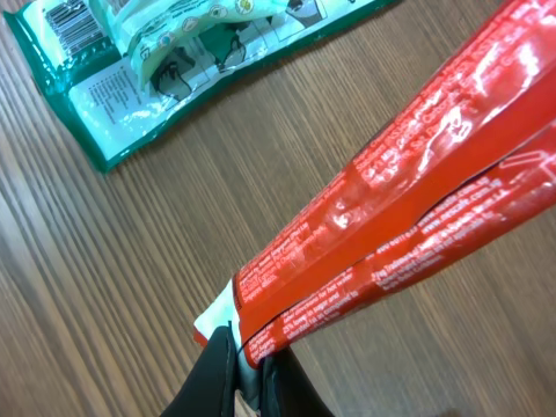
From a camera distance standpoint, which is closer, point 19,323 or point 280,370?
point 280,370

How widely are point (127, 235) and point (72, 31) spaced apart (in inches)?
6.21

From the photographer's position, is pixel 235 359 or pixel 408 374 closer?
pixel 235 359

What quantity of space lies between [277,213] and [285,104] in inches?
3.18

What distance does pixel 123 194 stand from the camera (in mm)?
281

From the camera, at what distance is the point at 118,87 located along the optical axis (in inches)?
10.62

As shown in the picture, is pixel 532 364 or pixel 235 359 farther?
pixel 532 364

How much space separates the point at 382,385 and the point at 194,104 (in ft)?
0.805

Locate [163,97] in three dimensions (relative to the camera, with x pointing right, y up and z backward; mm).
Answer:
(-83, 80, -265)

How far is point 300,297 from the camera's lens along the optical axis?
7.6 centimetres

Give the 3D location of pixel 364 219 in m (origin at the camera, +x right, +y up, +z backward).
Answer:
(0.015, -0.002, -0.068)

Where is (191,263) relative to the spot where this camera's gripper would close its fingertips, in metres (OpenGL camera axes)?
(-0.058, -0.007, -0.185)

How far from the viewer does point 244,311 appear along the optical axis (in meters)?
0.085

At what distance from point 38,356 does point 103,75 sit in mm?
224

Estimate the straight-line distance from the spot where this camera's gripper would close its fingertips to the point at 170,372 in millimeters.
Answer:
219

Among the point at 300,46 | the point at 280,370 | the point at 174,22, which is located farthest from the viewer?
the point at 300,46

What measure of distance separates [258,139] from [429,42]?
14.1 centimetres

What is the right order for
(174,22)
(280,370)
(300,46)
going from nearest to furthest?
(280,370)
(174,22)
(300,46)

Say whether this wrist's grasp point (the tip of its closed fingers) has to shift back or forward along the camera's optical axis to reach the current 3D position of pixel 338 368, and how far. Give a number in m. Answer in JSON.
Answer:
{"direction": "forward", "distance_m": 0.184}

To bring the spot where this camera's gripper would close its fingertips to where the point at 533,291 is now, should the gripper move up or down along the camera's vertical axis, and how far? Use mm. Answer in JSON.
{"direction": "down", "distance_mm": 24}

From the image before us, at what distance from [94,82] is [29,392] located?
24.8cm

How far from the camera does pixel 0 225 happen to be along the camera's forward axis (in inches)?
11.13

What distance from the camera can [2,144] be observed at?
283 mm

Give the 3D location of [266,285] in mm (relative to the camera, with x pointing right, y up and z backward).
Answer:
(-3, -17, -82)

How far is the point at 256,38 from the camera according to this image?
0.858 ft

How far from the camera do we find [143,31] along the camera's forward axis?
23.8cm

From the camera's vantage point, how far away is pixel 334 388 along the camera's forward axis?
0.278 meters
